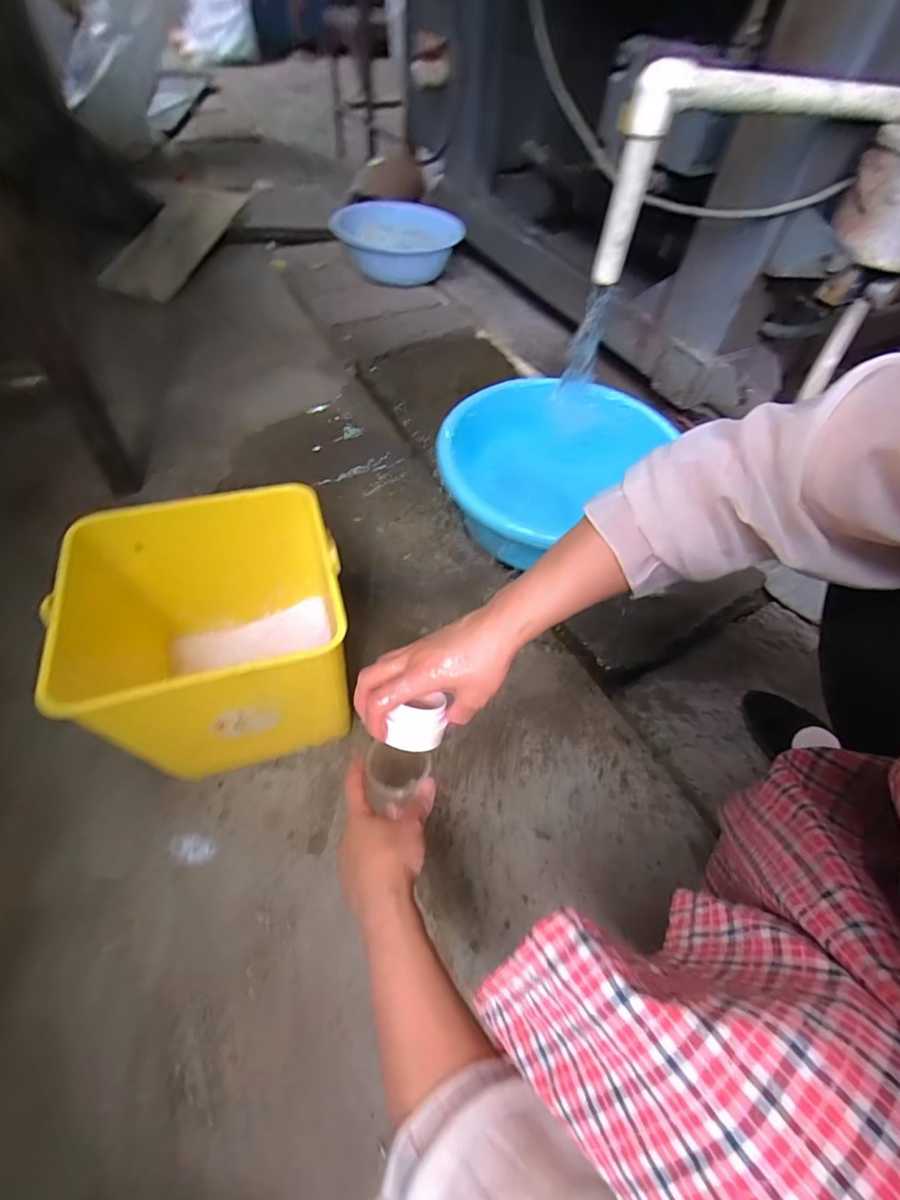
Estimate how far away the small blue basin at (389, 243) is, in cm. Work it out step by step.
Edges: (329, 226), (465, 236)
Real span: about 36.9 cm
Span in pixels = sqrt((465 - 329)^2 + (236 - 226)^2) = 136 px
Focal length: about 490 px
Distance = focal length * real span / span in pixels = 490 * 36.9 / 136 = 132.9 cm
